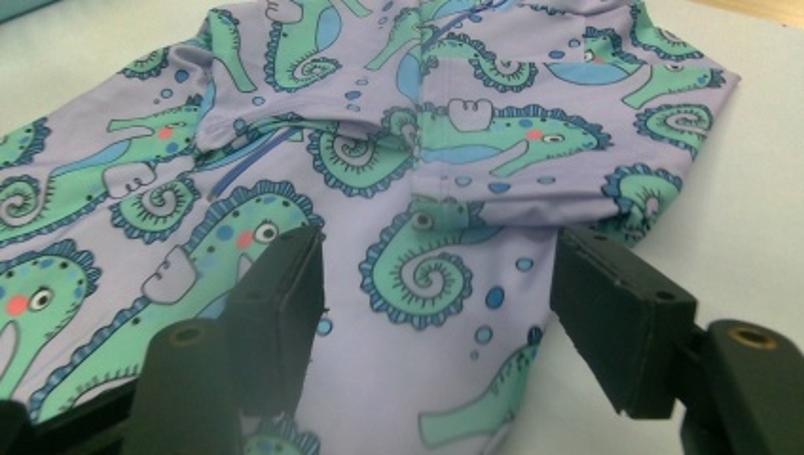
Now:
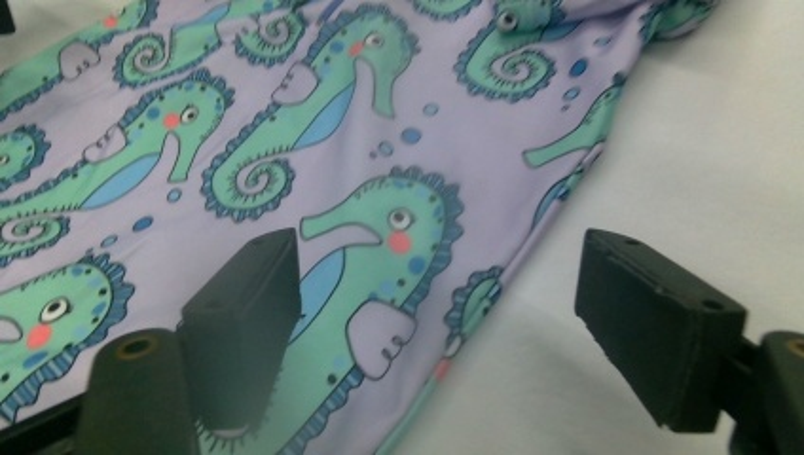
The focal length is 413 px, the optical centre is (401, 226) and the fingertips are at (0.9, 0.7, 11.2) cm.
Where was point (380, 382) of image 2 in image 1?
out of view
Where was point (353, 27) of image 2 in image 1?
[247, 209]
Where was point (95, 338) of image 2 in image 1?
out of view
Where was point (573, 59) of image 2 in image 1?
[491, 281]
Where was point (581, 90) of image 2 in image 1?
[494, 332]
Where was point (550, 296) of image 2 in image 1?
out of view
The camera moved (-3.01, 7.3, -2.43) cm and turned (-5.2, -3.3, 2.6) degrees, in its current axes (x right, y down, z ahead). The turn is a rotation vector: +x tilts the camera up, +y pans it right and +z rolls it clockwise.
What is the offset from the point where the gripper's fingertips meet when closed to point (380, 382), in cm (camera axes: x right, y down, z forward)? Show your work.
In image 1: out of view, so can't triangulate
Depth ≈ 12.0 cm
Right of the camera = (x − centre x) × depth / focal length = (380 − 401) × 12.0 / 413 = -0.6 cm
Down from the camera = (y − centre y) × depth / focal length = (382 − 226) × 12.0 / 413 = 4.5 cm
Offset = (right, down, depth) − fingertips = (-0.6, 4.5, 12.0) − (0.9, 0.7, 11.2) = (-1.5, 3.8, 0.8) cm
Between the fingers? no
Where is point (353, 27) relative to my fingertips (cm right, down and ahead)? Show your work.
In image 1: (247, 209)
Lens distortion: small
With the camera's turn undone = (247, 209) rotated by (5.2, 3.3, -2.6) degrees = (271, 178)
Shift in y = 178 − 27 = 151 px
Pixels from centre = 178 − 226 = -48 px
Depth = (focal length × move down − pixels from centre × move ahead) / shift = (413 × 7.3 − (-48) × (-2.43)) / 151 = (3014.9 − 116.64) / 151 = 2898.26 / 151 = 19.2 cm
Right of the camera = (x − centre x) × depth / focal length = (353 − 401) × 19.2 / 413 = -2.2 cm
Down from the camera = (y − centre y) × depth / focal length = (27 − 226) × 19.2 / 413 = -9.3 cm
Offset = (right, down, depth) − fingertips = (-2.2, -9.3, 19.2) − (0.9, 0.7, 11.2) = (-3.1, -10.0, 8.0) cm
Between the fingers? no
